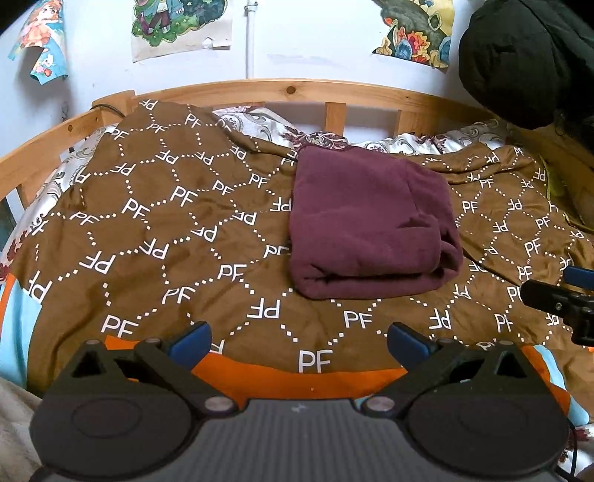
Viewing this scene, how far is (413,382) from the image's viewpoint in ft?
0.22

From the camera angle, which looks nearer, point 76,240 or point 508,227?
point 76,240

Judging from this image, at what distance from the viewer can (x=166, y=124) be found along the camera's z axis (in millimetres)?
383

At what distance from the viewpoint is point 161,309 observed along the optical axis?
24.4cm

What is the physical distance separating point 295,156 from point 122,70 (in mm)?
533

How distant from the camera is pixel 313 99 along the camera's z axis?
1.815ft

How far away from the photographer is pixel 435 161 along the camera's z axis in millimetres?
441

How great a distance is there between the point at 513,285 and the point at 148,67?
874mm

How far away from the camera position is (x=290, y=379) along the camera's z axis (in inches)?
8.72

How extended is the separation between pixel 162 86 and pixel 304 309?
2.094 feet

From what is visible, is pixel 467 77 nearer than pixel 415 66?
Yes

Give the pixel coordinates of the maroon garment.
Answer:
(368, 226)

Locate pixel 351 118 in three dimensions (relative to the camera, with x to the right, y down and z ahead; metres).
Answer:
(0.127, -0.345, 0.612)

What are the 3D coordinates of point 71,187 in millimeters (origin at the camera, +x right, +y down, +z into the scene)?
(-280, -85, 243)

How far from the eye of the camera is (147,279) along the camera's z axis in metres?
0.26

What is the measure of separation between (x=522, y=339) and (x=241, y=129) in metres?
0.60

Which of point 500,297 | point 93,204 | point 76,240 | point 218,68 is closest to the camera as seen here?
point 76,240

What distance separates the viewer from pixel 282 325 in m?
0.27
